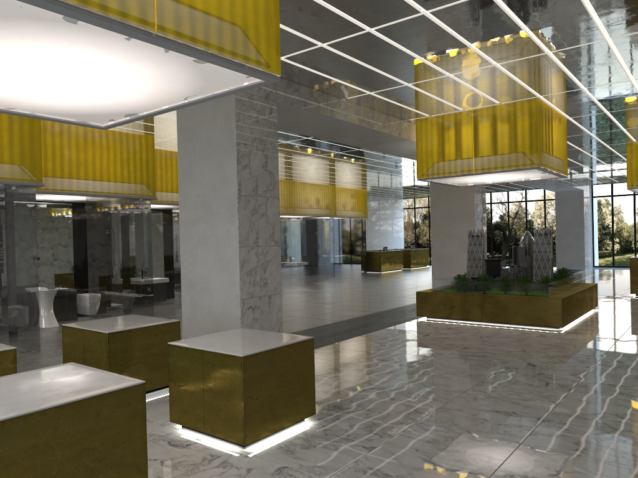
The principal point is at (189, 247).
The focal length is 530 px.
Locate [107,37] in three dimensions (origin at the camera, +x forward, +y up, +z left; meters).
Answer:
(4.30, 1.69, 0.66)

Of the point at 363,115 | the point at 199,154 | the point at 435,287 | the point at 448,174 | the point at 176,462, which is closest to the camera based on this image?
the point at 176,462

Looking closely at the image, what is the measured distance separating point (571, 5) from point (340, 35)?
3.33 meters

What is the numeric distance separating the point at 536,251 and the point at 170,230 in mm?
13626

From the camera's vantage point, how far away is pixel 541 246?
624 inches

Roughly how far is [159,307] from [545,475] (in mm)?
15831

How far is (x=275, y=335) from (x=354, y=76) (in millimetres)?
6617

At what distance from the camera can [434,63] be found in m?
10.5

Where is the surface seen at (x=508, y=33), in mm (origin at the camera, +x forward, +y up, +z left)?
(9041, 3628, -5436)

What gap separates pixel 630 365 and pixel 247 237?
7.46 meters

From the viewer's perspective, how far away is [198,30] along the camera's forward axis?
4630 mm

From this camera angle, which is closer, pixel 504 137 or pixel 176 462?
pixel 176 462

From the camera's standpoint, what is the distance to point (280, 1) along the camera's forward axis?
7.62 metres

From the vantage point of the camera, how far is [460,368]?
32.7ft

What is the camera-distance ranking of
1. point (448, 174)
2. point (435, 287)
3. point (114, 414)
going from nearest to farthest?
point (114, 414) < point (448, 174) < point (435, 287)

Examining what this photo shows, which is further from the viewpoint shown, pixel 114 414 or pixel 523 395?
pixel 523 395

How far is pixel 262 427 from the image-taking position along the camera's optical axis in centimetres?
640

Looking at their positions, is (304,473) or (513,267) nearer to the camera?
(304,473)

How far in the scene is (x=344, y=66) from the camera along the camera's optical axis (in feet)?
34.6

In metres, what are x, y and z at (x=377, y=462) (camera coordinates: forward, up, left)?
(5.87, -2.38, -2.06)

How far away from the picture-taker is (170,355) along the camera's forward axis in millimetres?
7024

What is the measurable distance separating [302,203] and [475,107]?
1719 centimetres

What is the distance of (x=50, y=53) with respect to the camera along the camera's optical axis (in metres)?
4.62
